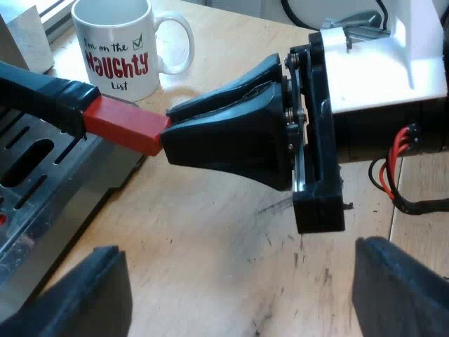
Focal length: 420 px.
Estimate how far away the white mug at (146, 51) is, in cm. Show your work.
Physical size ≈ 12.2 cm
Edges: (81, 51), (193, 51)
Size in the image = 193 − 81 = 112 px
Distance from the camera = focal length × physical size / size in the image = 420 × 12.2 / 112 = 45.8 cm
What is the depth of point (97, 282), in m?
0.096
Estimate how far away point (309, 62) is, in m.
0.206
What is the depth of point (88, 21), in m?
0.461
